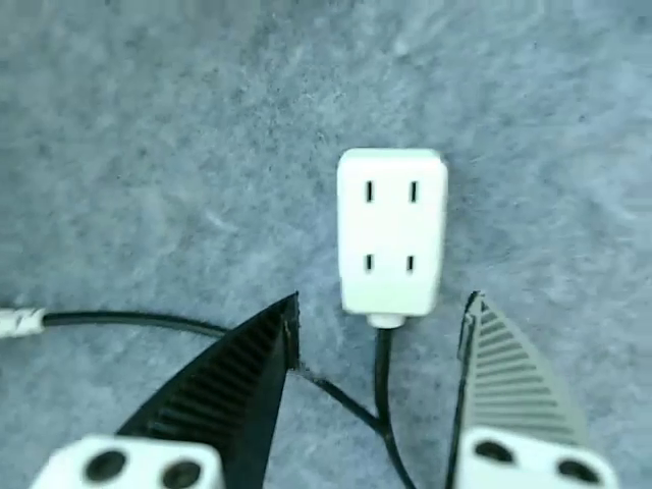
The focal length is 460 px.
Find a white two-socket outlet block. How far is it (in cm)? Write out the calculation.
Location: (393, 232)
Endpoints: (387, 313), (393, 148)
Apparent span = √((393 - 387)² + (313 - 148)²) = 165 px
Physical span ≈ 5.0 cm
Depth = focal length × physical span / apparent span = 460 × 5.0 / 165 = 13.9 cm
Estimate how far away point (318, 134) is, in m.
0.142
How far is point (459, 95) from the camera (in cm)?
13.5
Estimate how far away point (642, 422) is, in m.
0.168
